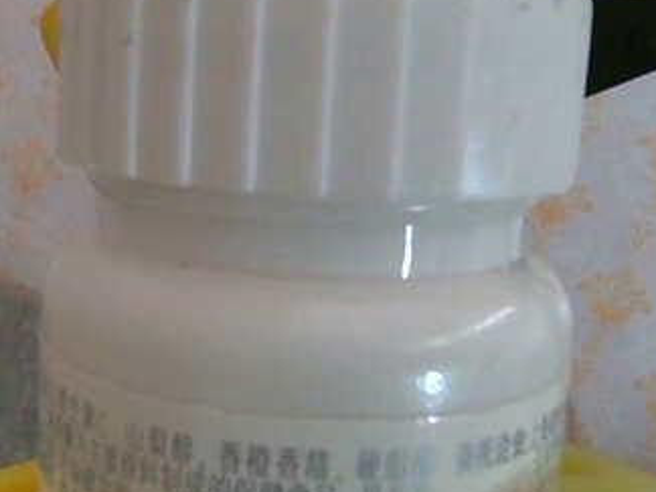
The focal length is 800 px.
(1) How far into the scene is the printed label near x=290, y=472, counting from the camera?
A: 21 centimeters B: 45 centimeters C: 5 centimeters D: 10 centimeters
Solution: C: 5 centimeters
(2) Could you estimate how far the white-capped bottle near x=300, y=385 is from the camera?
A: 7 centimeters B: 3 centimeters C: 5 centimeters
Solution: C: 5 centimeters
(3) What is the distance between the camera and the cap near x=320, y=67?
A: 4 centimeters B: 8 centimeters C: 13 centimeters D: 22 centimeters
Solution: A: 4 centimeters
(4) Measured from the camera, is pixel x=602, y=146 farther than pixel x=171, y=175?
A: No B: Yes
Solution: B: Yes
(5) Depth-wise, pixel x=189, y=268 or pixel x=630, y=86: which comes first?
A: pixel x=189, y=268 B: pixel x=630, y=86
Solution: A: pixel x=189, y=268
(6) How far from the cap near x=320, y=67 is the white-capped bottle near x=300, y=385 in cm?
Solution: 2 centimeters.
(7) At what distance from the camera does pixel x=47, y=171 appear?
A: 68 centimeters B: 36 centimeters
Solution: A: 68 centimeters
